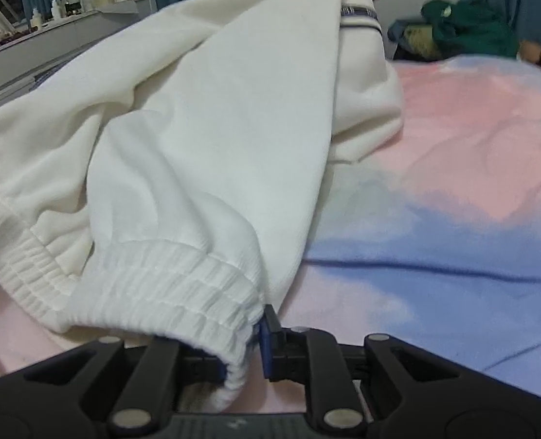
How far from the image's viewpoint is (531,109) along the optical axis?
0.37 meters

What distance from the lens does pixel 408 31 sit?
49.79 inches

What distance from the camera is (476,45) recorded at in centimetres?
113.8

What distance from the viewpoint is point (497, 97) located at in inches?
15.56

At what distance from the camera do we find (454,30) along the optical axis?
46.78 inches

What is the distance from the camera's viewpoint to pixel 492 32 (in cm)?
119.2

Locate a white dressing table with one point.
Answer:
[37,59]
